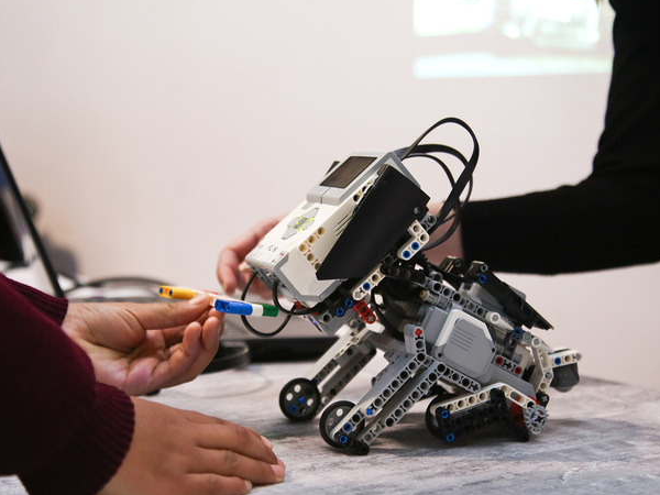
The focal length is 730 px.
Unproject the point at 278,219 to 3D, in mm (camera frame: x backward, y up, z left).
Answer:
(-964, 37, 68)

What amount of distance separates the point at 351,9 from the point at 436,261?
1.38 m

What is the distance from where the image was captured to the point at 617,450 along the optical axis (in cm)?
77

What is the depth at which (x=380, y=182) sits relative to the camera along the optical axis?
0.69 metres

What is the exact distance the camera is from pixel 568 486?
65 cm

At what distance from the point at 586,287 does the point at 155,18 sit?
170cm

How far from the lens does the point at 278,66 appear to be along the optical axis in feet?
7.52

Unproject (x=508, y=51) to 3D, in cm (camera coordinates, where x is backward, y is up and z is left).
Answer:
(-191, 52, -47)

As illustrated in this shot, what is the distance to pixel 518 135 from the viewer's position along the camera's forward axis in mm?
1909

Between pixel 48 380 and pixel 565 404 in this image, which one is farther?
pixel 565 404

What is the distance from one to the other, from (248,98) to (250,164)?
8.4 inches

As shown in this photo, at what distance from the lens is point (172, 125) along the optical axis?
2.57m

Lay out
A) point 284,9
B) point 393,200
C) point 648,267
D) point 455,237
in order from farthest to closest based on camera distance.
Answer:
point 284,9 → point 648,267 → point 455,237 → point 393,200

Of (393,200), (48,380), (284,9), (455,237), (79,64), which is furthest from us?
(79,64)

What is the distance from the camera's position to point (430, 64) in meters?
2.01

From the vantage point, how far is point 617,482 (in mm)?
669

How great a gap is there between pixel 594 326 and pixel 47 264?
137 centimetres

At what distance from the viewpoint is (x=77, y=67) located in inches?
111

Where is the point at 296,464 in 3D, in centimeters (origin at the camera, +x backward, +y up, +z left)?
(-71, -21, 3)

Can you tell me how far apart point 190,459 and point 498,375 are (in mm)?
347

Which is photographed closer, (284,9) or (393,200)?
(393,200)

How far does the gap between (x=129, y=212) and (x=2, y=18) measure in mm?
1002

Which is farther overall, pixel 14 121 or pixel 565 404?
pixel 14 121
